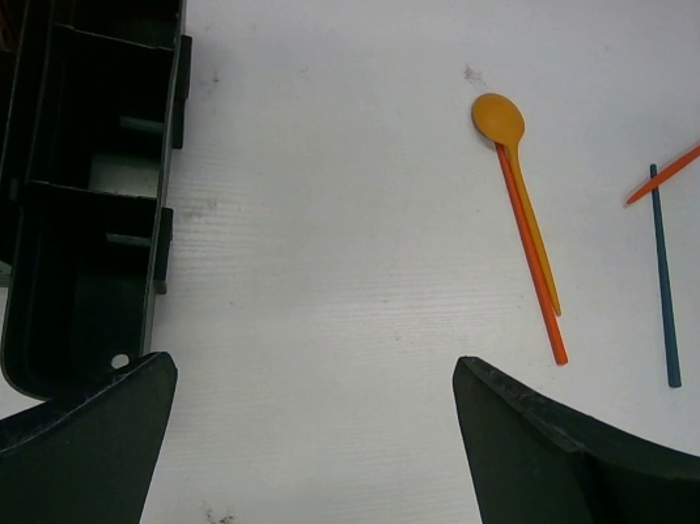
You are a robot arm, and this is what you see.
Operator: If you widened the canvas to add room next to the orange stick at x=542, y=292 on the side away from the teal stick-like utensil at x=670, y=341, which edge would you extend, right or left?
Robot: Left.
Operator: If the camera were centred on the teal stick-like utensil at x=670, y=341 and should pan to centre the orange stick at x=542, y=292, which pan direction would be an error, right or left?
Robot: Right.
